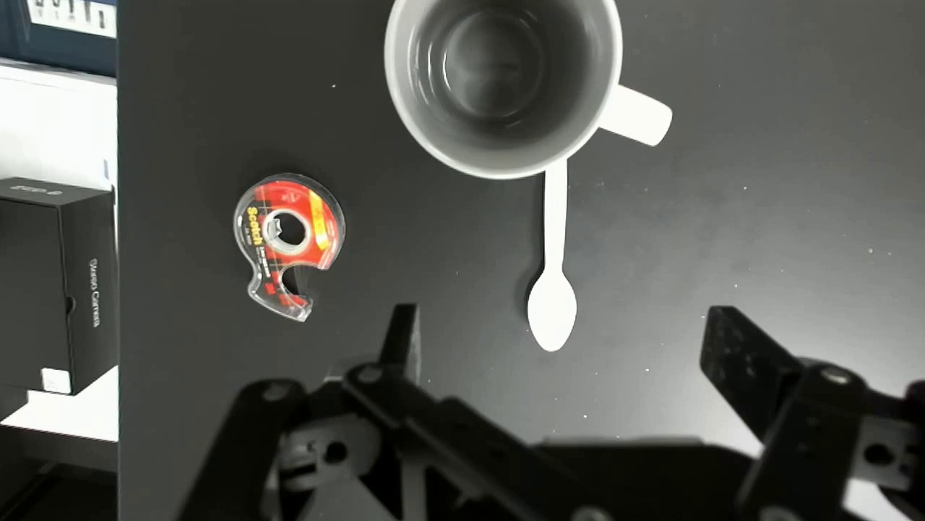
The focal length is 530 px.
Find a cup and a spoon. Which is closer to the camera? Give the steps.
Cup: at (506, 89), depth ~ 30.4 cm
Spoon: at (551, 301), depth ~ 35.2 cm
Depths: 30.4 < 35.2
Closer: cup
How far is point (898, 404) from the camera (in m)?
0.113
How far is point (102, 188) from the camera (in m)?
0.547
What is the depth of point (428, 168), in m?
0.329
